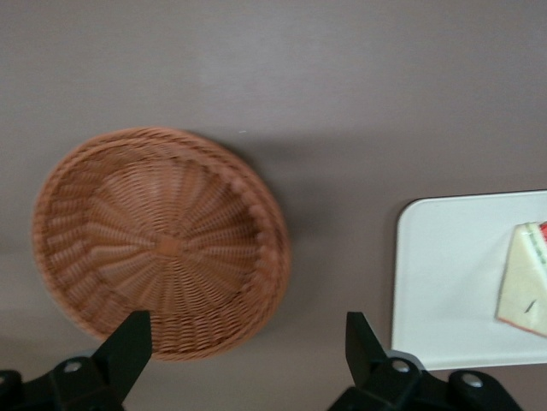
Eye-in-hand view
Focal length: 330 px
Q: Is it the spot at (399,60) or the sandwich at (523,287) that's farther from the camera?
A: The sandwich at (523,287)
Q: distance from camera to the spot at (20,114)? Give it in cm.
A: 38.2 cm
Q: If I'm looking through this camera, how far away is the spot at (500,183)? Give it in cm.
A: 41.1 cm
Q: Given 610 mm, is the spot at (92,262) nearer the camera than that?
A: Yes
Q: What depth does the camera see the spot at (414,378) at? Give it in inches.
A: 3.9 in
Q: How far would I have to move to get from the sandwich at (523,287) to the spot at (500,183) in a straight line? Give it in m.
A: 0.140 m
